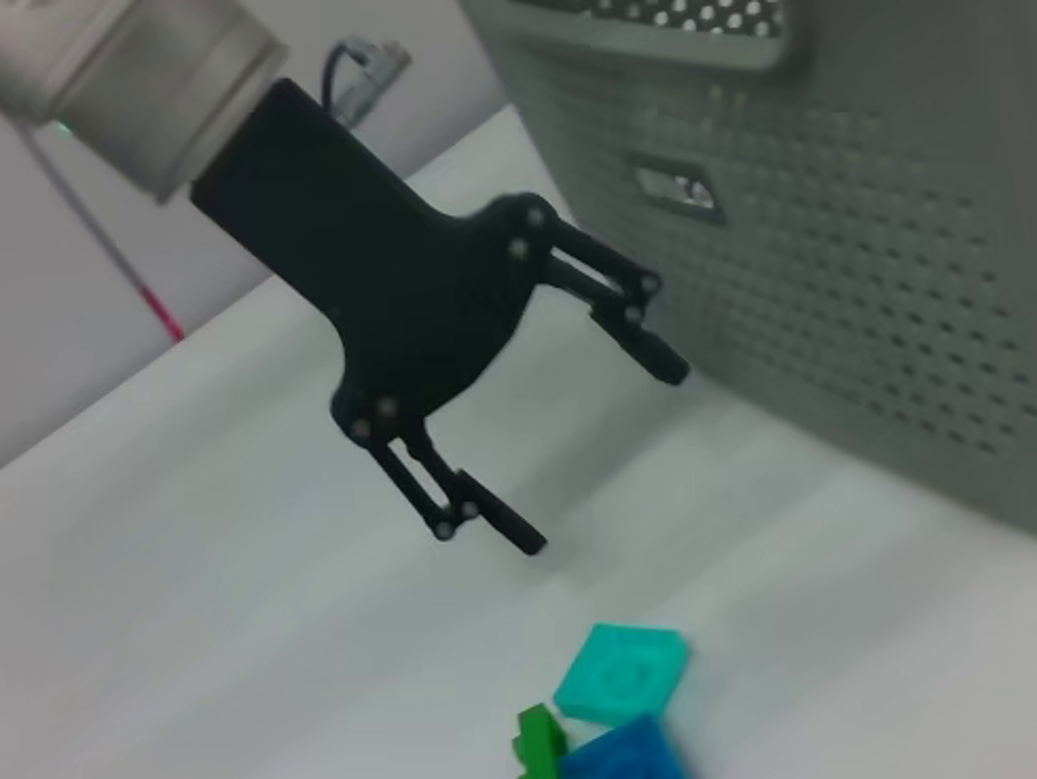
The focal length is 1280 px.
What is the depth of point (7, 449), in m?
0.828
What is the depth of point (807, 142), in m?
0.311
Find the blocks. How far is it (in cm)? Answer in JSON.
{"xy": [623, 667], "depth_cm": 39.6}
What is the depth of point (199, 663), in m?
0.536
